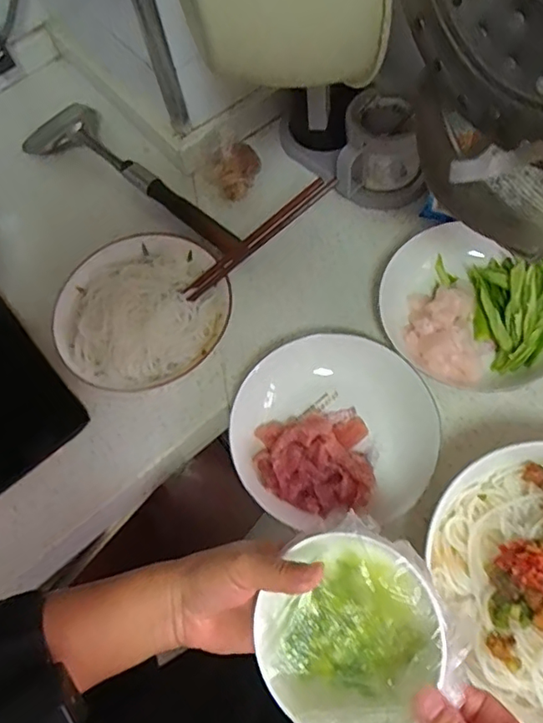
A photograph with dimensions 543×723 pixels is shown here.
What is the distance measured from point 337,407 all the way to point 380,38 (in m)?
0.320

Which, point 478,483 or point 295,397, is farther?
point 295,397

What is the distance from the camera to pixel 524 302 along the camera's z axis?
50.3 centimetres

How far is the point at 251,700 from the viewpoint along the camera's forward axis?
1.870 feet

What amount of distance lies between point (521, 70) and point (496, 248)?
35.7cm

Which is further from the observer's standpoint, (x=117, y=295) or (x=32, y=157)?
(x=32, y=157)

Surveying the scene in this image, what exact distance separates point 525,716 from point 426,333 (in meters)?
0.308

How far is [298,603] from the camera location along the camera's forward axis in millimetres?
321

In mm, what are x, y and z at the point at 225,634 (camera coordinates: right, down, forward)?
(-29, 172, 344)

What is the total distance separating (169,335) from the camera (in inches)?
20.60

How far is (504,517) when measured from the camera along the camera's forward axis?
42.3cm

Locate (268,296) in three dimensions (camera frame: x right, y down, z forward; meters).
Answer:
(-0.003, -0.070, 0.590)

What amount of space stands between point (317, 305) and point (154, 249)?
0.182 meters

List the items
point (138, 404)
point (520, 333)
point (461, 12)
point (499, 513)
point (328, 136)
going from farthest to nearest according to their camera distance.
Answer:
point (328, 136)
point (138, 404)
point (520, 333)
point (499, 513)
point (461, 12)

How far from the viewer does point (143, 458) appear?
533 millimetres

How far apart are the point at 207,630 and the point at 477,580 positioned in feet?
0.664

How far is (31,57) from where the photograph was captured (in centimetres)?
78.6

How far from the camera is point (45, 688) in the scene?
0.945 feet

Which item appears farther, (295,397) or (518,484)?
(295,397)

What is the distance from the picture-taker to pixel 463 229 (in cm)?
55.4

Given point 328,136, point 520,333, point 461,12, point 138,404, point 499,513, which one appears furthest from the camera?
point 328,136

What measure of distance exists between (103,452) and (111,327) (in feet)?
0.407

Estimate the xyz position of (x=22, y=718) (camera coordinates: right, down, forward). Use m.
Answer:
(-0.127, 0.182, 0.279)
